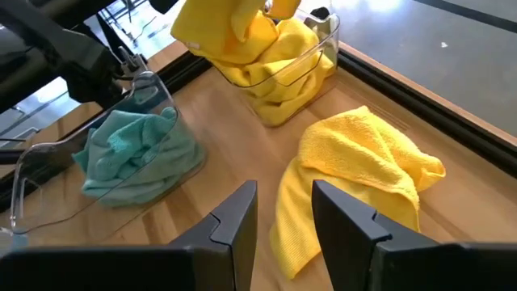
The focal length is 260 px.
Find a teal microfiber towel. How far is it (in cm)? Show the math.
Position in the image: (142, 152)
Endpoints: (82, 189), (182, 122)
Size in the image = sqrt((182 - 82)**2 + (189 - 122)**2) = 120 px
True size ~ 17.5 cm
Depth = focal length * true size / size in the image = 260 * 17.5 / 120 = 37.9 cm
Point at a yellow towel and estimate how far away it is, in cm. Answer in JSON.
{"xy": [358, 154], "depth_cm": 32.0}
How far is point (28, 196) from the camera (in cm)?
52.1
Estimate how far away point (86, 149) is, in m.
0.430
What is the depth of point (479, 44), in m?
1.404
